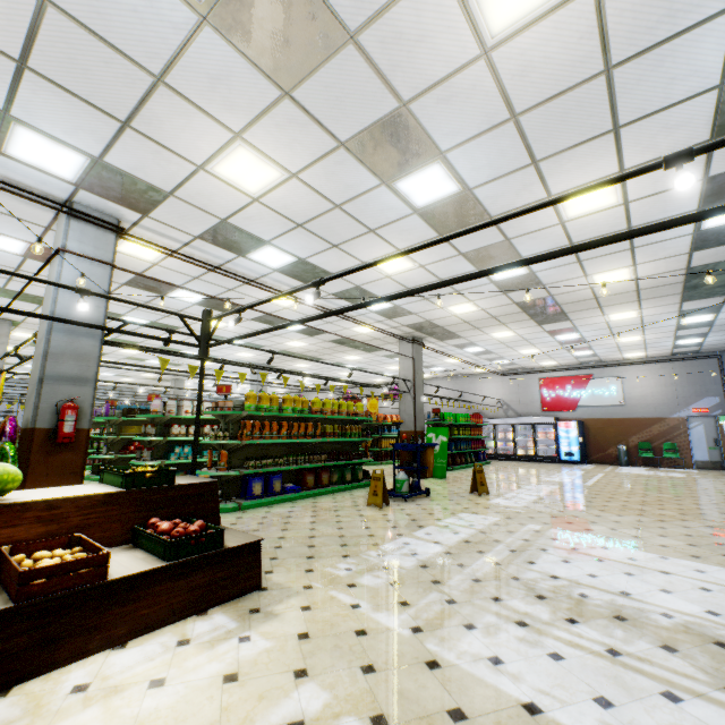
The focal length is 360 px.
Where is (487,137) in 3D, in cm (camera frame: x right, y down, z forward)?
(150, -269, 434)

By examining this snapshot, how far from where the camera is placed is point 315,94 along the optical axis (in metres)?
3.79

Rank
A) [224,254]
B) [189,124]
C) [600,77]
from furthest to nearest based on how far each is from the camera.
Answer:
[224,254], [189,124], [600,77]

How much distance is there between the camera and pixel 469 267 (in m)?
7.80

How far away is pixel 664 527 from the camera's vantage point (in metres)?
6.04

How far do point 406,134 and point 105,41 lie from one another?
3.02 m

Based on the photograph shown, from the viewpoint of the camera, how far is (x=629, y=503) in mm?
8039

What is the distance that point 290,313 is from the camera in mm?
10883

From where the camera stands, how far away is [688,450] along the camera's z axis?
1578cm

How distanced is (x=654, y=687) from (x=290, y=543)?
4.02m

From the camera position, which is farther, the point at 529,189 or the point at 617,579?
the point at 529,189

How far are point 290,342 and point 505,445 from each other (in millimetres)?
13176

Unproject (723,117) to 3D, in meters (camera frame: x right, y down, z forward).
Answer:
(4.02, -2.73, 4.04)

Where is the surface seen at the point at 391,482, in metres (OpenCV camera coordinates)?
(0.89, 3.70, 11.21)

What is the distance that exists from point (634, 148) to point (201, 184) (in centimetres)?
573

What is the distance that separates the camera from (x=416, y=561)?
14.4ft

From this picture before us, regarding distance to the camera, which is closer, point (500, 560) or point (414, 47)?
point (414, 47)

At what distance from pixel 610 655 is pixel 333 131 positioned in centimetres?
549

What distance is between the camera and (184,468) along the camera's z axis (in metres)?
10.3

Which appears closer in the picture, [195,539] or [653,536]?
[195,539]

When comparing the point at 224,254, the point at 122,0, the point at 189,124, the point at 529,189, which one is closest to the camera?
the point at 122,0

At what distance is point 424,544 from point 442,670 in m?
2.73

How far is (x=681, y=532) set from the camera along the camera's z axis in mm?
5703
